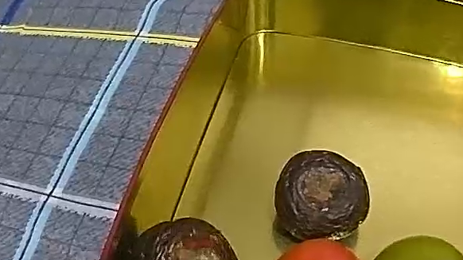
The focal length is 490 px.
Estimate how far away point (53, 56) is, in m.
0.256
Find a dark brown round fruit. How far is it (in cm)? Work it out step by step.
Pixel: (320, 190)
Opposite edges: (274, 195), (369, 195)
Size in the image = 369 - 274 = 95 px
Actual size ≈ 3.5 cm
Distance = focal length × actual size / size in the image = 490 × 3.5 / 95 = 18.1 cm
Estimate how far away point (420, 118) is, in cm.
22.8
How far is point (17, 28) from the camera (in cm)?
27.3
